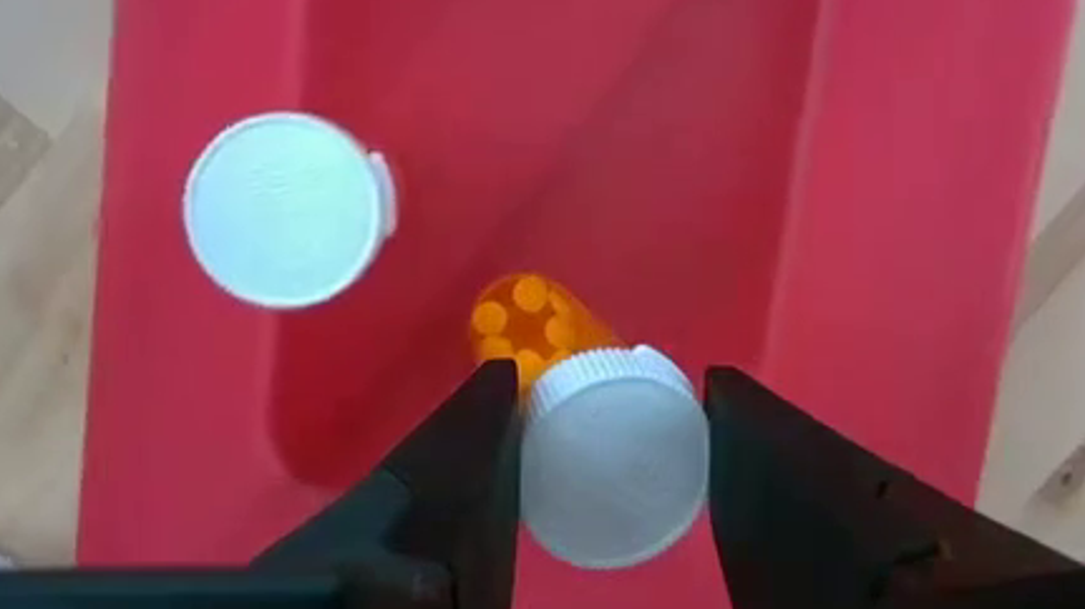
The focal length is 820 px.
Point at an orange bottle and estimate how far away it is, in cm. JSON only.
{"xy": [592, 436], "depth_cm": 9.6}
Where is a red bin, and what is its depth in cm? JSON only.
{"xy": [935, 174], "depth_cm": 13.7}
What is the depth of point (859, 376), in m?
0.15
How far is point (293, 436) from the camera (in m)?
0.17
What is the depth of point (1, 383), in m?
0.17
